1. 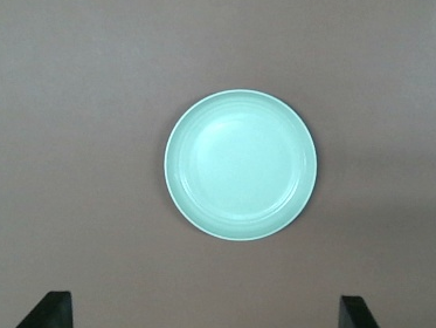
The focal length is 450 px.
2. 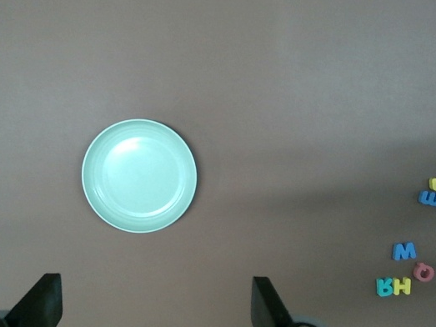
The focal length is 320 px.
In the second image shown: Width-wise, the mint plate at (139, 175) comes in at 202 millimeters.
